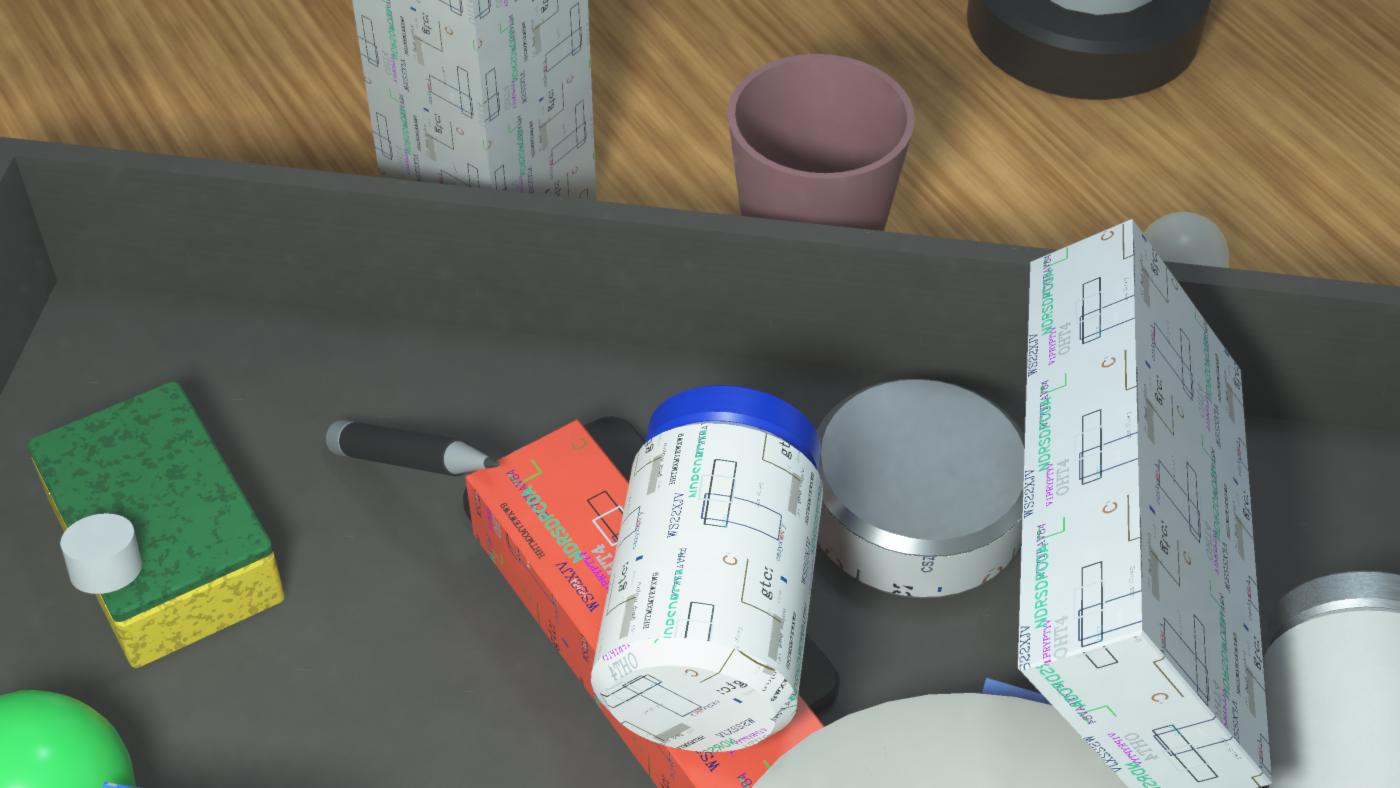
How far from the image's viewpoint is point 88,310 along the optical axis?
0.834 meters

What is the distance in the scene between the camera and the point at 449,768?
692 mm

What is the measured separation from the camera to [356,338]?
2.705ft

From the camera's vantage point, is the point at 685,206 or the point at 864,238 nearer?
the point at 864,238

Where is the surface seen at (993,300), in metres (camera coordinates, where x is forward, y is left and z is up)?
(0.772, -0.115, 0.036)

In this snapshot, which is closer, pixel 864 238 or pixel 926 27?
pixel 864 238

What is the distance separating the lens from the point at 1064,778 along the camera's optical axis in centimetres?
62.9

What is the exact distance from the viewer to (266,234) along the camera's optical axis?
0.804 m

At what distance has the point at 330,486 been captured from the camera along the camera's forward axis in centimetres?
77.3

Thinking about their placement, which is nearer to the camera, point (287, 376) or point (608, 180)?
point (287, 376)

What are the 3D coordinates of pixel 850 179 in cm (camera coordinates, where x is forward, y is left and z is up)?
(76.3, -5.8, 8.3)

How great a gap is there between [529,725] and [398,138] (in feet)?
0.861

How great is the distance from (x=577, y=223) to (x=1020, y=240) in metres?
0.212

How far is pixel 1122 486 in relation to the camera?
59.6cm

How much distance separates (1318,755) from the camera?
0.633 meters

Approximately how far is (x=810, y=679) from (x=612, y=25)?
39.0 cm

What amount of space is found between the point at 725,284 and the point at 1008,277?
11.2 cm

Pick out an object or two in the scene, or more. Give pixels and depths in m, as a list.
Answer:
- marker (406, 448): 0.736 m
- can (920, 488): 0.731 m
